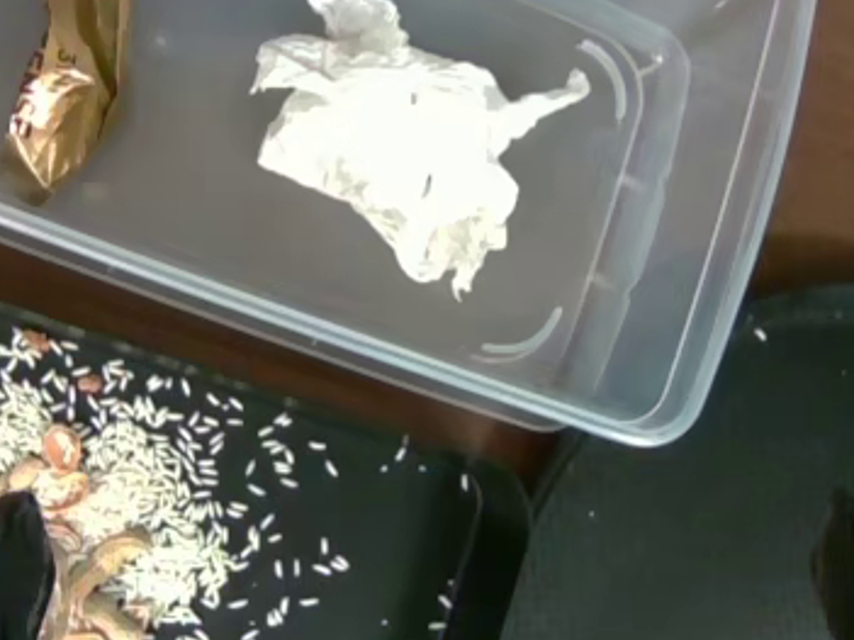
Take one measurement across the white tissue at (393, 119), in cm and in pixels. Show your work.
Actual size ≈ 11.2 cm
Endpoints: (261, 48), (518, 186)
Size in pixels = √((518 - 261)² + (186 - 48)²) = 292 px
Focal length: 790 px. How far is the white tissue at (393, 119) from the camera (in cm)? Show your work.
Distance = focal length × actual size / size in pixels = 790 × 11.2 / 292 = 30.3 cm
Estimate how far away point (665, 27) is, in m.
0.356
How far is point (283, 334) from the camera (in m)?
0.322
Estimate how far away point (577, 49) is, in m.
0.361
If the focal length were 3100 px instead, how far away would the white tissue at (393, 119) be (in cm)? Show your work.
Distance = focal length × actual size / size in pixels = 3100 × 11.2 / 292 = 118.9 cm
